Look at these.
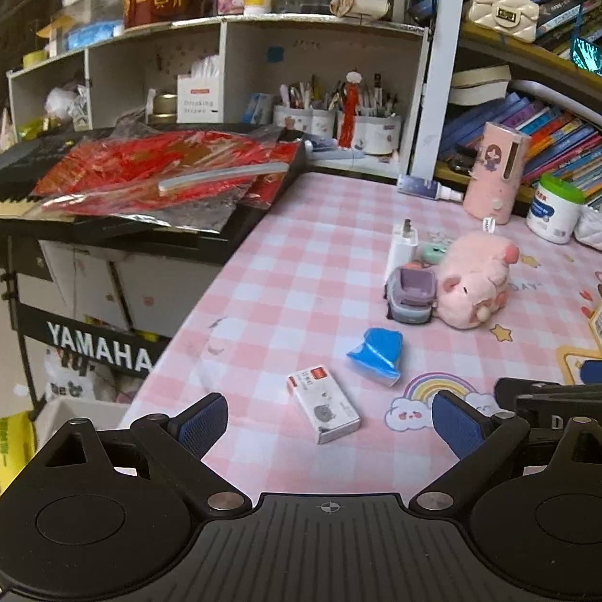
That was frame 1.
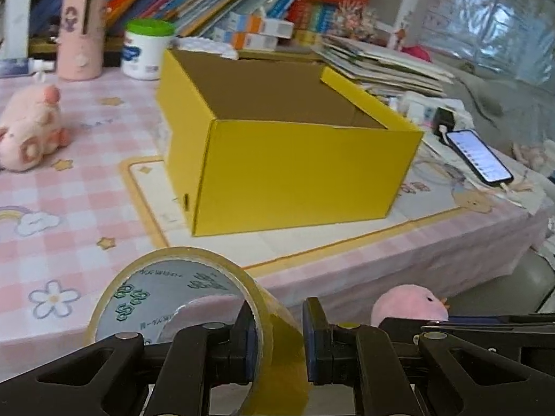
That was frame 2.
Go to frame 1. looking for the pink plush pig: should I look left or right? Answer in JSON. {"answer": "right"}
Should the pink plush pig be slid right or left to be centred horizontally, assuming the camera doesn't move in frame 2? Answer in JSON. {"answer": "right"}
